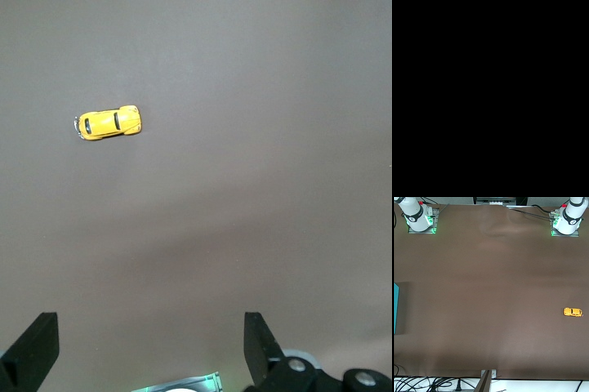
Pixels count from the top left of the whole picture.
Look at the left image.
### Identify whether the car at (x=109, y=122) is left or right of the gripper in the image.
left

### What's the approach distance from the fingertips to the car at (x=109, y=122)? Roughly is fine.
39 centimeters

